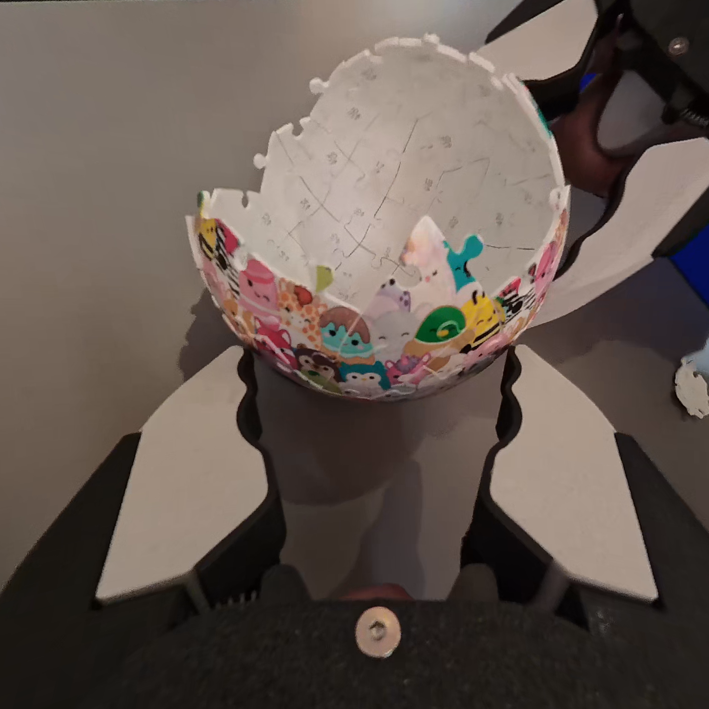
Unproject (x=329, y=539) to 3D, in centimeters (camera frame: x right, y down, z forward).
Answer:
(-1.1, 8.6, 16.9)

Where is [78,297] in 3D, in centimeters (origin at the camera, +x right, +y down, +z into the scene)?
(-11.8, -2.3, 17.4)

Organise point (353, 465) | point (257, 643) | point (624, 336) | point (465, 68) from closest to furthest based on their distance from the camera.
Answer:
point (257, 643)
point (465, 68)
point (353, 465)
point (624, 336)

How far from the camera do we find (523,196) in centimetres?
11.4

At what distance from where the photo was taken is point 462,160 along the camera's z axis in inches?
5.14

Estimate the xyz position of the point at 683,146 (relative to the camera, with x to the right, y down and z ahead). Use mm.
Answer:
(122, -76, 132)

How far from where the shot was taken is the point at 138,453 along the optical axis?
8.4 centimetres

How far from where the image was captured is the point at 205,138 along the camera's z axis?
221 mm

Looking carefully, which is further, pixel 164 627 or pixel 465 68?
pixel 465 68

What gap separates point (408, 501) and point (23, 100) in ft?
0.874

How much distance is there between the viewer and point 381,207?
151 mm

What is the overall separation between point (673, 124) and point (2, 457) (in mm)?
290

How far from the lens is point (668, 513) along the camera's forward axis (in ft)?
0.204

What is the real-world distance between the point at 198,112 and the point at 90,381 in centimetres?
16.1

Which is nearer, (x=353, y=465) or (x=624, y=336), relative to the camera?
(x=353, y=465)

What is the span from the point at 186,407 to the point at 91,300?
4.42 inches

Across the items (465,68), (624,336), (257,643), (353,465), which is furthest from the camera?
(624,336)

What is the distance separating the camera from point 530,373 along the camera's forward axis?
0.103 metres

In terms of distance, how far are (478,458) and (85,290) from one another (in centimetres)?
21.0

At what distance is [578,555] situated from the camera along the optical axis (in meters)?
0.057

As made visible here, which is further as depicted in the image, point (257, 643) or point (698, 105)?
point (698, 105)

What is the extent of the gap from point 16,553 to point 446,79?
219mm

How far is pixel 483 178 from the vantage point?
126 mm
